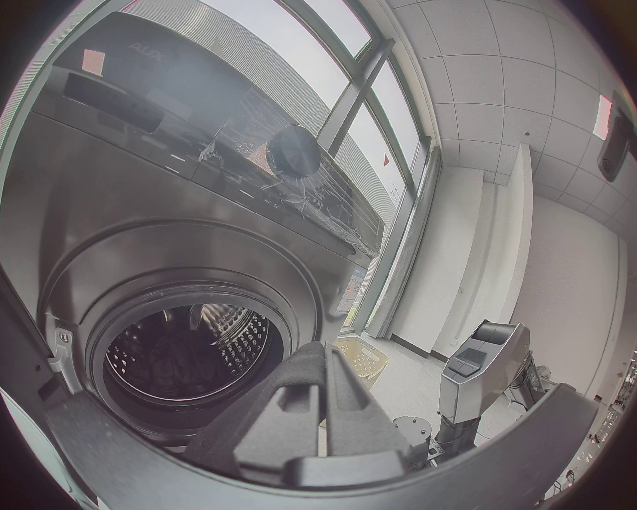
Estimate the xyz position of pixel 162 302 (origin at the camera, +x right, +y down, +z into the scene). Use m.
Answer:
(-0.154, 0.047, 0.132)

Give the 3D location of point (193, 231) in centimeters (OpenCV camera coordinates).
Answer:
(-11.7, -2.1, 14.0)

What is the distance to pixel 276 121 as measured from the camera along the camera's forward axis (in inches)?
6.16

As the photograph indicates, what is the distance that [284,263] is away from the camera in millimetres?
227

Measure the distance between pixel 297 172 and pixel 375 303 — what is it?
6.797 ft

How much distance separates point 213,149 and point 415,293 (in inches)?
101.54

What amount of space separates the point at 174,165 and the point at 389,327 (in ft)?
8.769

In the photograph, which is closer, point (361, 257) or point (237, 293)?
point (237, 293)

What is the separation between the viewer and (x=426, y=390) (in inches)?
42.94

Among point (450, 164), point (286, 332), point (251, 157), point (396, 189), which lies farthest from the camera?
point (450, 164)

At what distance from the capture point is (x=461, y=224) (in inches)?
78.29

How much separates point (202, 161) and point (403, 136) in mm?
2266

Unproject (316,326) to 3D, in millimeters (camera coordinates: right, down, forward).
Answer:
(-4, 142, 328)

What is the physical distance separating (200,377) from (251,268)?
1.167 ft

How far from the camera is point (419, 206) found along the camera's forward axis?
206.5cm

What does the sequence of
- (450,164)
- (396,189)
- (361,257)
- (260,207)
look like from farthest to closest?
(450,164), (396,189), (361,257), (260,207)

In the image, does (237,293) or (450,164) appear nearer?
(237,293)

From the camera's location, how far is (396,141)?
1.451 m

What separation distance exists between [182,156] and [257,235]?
4.28 inches

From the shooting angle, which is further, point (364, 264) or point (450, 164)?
point (450, 164)

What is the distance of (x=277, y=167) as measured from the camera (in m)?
0.168

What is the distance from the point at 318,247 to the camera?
25.6cm

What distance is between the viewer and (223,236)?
16.2cm
